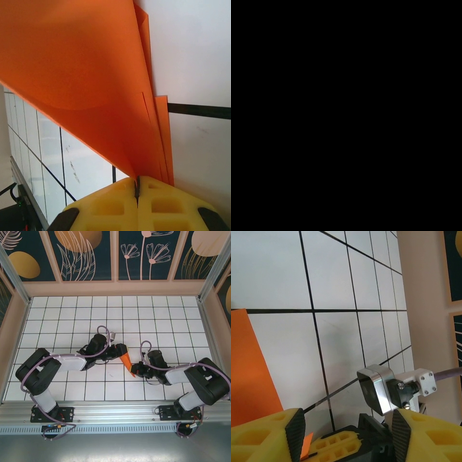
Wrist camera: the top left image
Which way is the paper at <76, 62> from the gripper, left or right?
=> left
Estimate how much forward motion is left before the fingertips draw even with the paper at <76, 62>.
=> 1.0 in
